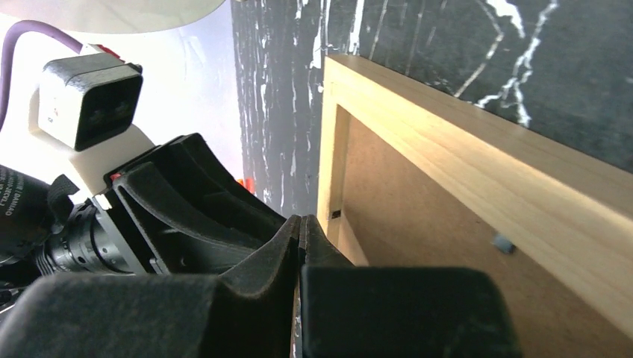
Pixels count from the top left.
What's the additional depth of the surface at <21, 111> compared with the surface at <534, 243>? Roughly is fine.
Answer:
0.47 m.
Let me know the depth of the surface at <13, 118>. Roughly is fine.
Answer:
0.53 m.
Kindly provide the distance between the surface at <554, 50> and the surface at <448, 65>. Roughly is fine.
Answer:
0.03 m.
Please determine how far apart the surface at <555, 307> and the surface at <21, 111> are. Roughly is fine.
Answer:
0.72 m.
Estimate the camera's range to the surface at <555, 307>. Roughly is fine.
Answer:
0.06 m.
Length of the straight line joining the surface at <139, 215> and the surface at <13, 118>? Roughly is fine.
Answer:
0.55 m.
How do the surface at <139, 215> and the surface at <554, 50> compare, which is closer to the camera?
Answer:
The surface at <554, 50>.
